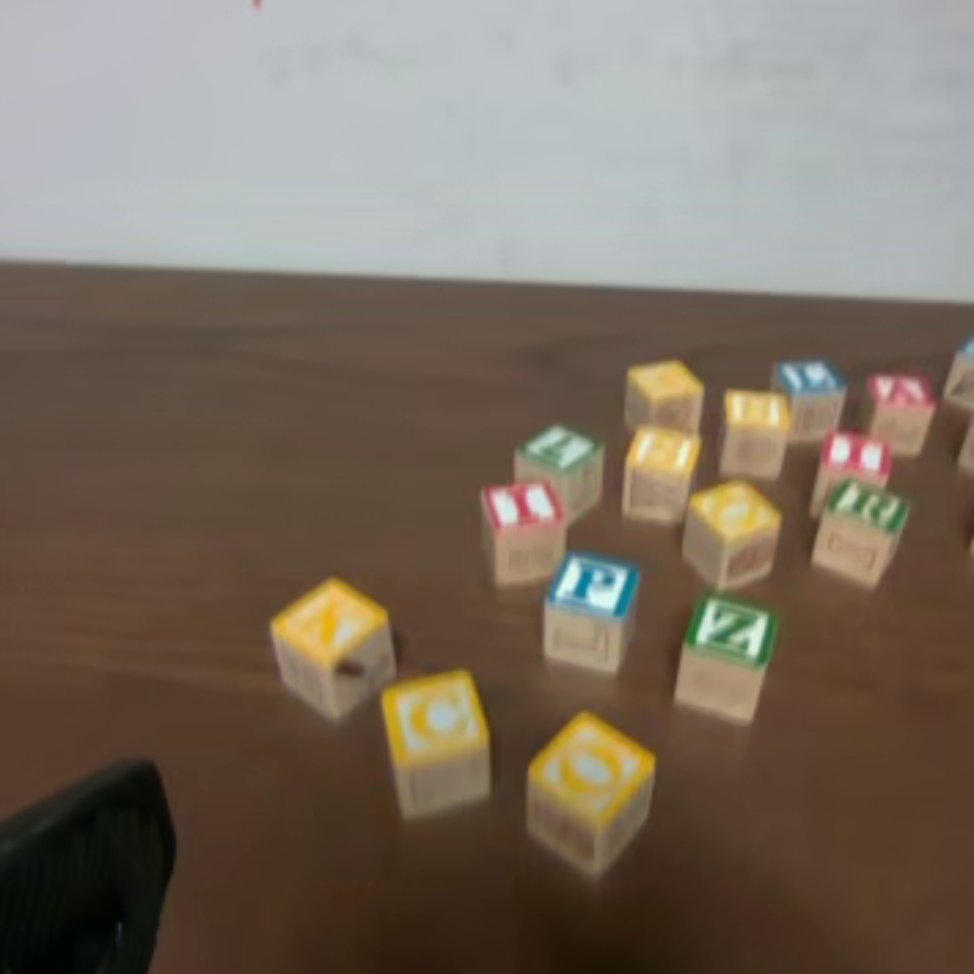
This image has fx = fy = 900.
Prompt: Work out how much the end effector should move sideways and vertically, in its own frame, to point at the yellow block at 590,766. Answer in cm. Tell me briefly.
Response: Shift 0.3 cm to the left and 12.1 cm down.

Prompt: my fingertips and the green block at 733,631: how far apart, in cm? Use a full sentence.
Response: The green block at 733,631 sits 22.9 cm from the gripper's fingertips.

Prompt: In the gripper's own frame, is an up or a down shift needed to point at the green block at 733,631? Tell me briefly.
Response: Move the gripper down.

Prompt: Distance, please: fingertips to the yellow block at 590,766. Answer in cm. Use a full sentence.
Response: From the fingertips, the distance to the yellow block at 590,766 comes to 18.4 cm.

